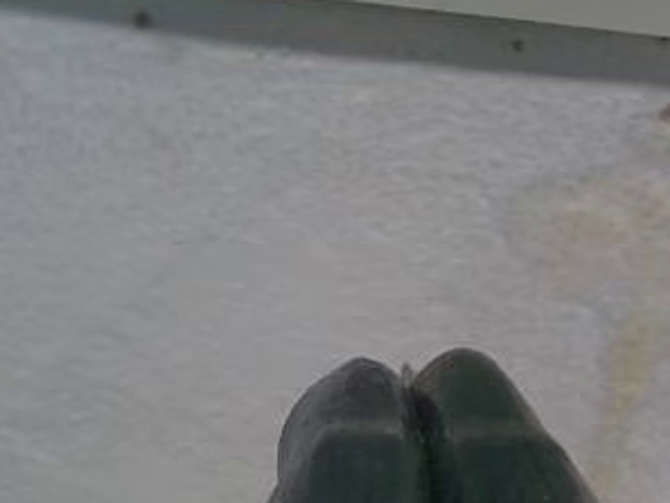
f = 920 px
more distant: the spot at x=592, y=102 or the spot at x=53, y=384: the spot at x=53, y=384
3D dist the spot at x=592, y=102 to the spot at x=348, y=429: 136 millimeters
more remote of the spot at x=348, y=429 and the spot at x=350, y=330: the spot at x=350, y=330
